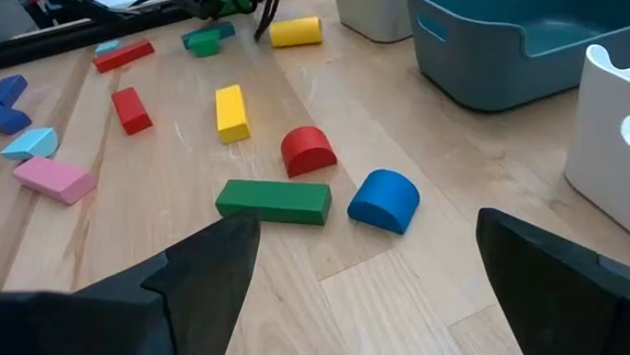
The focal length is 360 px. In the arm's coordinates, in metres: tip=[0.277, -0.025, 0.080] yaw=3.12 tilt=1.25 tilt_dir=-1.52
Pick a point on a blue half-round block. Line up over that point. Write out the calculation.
Blue half-round block: at (382, 207)
Where the gripper would land: (396, 342)
Offset right in the image ≈ 0.002 m
Offset up in the image ≈ 0.067 m
Image right, in the arm's axes = (cos(yaw), sin(yaw)) = (cos(3.12), sin(3.12)) = (-1.000, 0.022)
Image up, in the arm's axes = (-sin(yaw), cos(yaw)) = (-0.022, -1.000)
Move = offset right × image right + offset up × image up = 0.002 × (-1.000, 0.022) + 0.067 × (-0.022, -1.000) = (-0.003, -0.067) m
Goal = tip + move = (0.277, -0.025) + (-0.003, -0.067) = (0.274, -0.092) m
Length of the move = √((-0.003)² + (-0.067)²) = 0.067 m
Lined up to begin with (within 0.02 m)? 0.067 ≥ 0.02, so no
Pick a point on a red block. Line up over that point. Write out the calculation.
Red block: at (306, 151)
Where the gripper would land: (396, 342)
Offset right in the image ≈ -0.046 m
Offset up in the image ≈ 0.126 m
Image right, in the arm's axes = (cos(yaw), sin(yaw)) = (cos(3.12), sin(3.12)) = (-1.000, 0.022)
Image up, in the arm's axes = (-sin(yaw), cos(yaw)) = (-0.022, -1.000)
Move = offset right × image right + offset up × image up = -0.046 × (-1.000, 0.022) + 0.126 × (-0.022, -1.000) = (0.043, -0.127) m
Goal = tip + move = (0.277, -0.025) + (0.043, -0.127) = (0.320, -0.152) m
Length of the move = √(0.043² + (-0.127)²) = 0.134 m
Lined up to begin with (within 0.02 m)? 0.134 ≥ 0.02, so no
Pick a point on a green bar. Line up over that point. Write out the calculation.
Green bar: at (287, 202)
Where the gripper would land: (396, 342)
Offset right in the image ≈ -0.057 m
Offset up in the image ≈ 0.084 m
Image right, in the arm's axes = (cos(yaw), sin(yaw)) = (cos(3.12), sin(3.12)) = (-1.000, 0.022)
Image up, in the arm's axes = (-sin(yaw), cos(yaw)) = (-0.022, -1.000)
Move = offset right × image right + offset up × image up = -0.057 × (-1.000, 0.022) + 0.084 × (-0.022, -1.000) = (0.055, -0.085) m
Goal = tip + move = (0.277, -0.025) + (0.055, -0.085) = (0.332, -0.110) m
Length of the move = √(0.055² + (-0.085)²) = 0.101 m
Lined up to begin with (within 0.02 m)? 0.101 ≥ 0.02, so no
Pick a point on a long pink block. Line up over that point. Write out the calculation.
Long pink block: at (63, 182)
Where the gripper would land: (396, 342)
Offset right in the image ≈ -0.241 m
Offset up in the image ≈ 0.125 m
Image right, in the arm's axes = (cos(yaw), sin(yaw)) = (cos(3.12), sin(3.12)) = (-1.000, 0.022)
Image up, in the arm's axes = (-sin(yaw), cos(yaw)) = (-0.022, -1.000)
Move = offset right × image right + offset up × image up = -0.241 × (-1.000, 0.022) + 0.125 × (-0.022, -1.000) = (0.238, -0.130) m
Goal = tip + move = (0.277, -0.025) + (0.238, -0.130) = (0.515, -0.155) m
Length of the move = √(0.238² + (-0.130)²) = 0.271 m
Lined up to begin with (within 0.02 m)? 0.271 ≥ 0.02, so no
